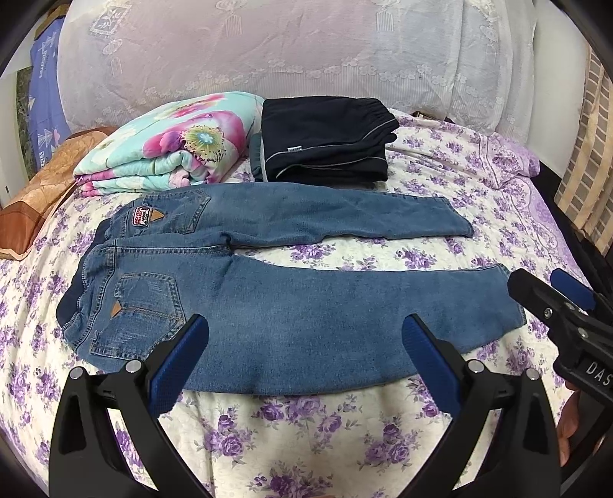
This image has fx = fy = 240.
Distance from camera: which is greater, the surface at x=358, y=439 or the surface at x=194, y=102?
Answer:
surface at x=194, y=102
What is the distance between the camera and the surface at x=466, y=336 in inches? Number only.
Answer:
8.6
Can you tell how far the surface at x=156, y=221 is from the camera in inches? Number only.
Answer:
12.0
